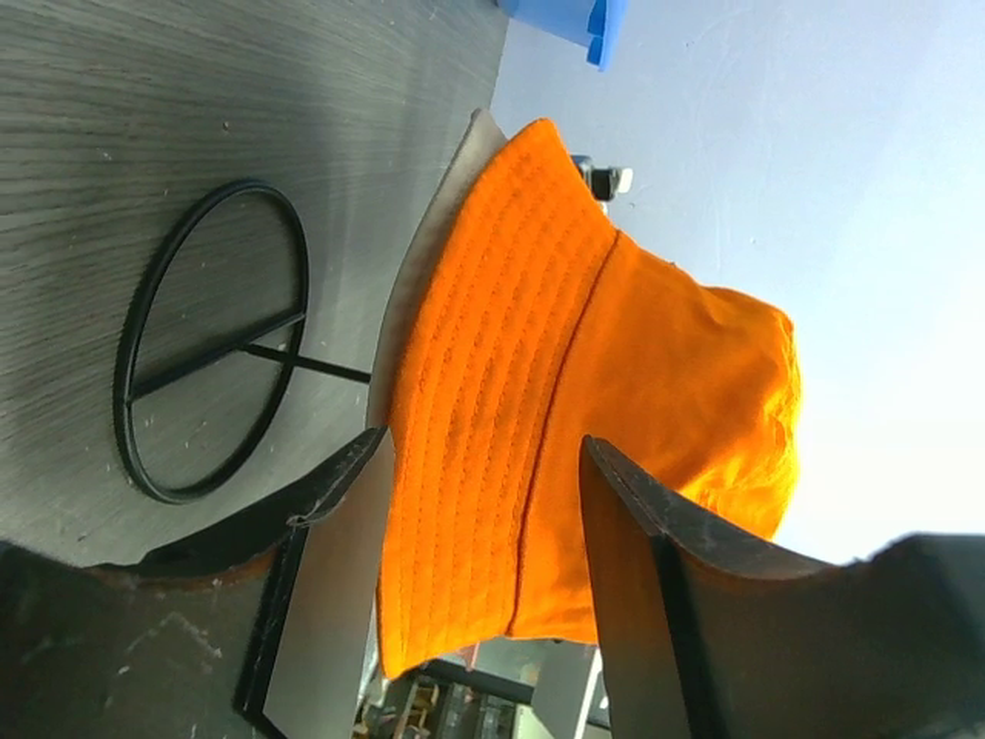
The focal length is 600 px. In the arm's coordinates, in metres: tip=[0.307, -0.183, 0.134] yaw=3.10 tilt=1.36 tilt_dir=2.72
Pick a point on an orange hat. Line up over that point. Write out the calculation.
Orange hat: at (556, 334)
Where the gripper would land: (24, 328)
Error right in the image ≈ 0.045 m
Error up in the image ≈ -0.034 m
Image right, in the arm's axes = (cos(yaw), sin(yaw)) = (cos(3.10), sin(3.10)) = (-0.999, 0.042)
Image up, in the arm's axes = (-sin(yaw), cos(yaw)) = (-0.042, -0.999)
Move = error right × image right + error up × image up = 0.045 × (-0.999, 0.042) + (-0.034) × (-0.042, -0.999) = (-0.044, 0.036) m
New position = tip + move = (0.307, -0.183) + (-0.044, 0.036) = (0.263, -0.147) m
Distance to move = √((-0.044)² + 0.036²) = 0.057 m
Lined up already (within 0.02 m)? 0.057 ≥ 0.02, so no
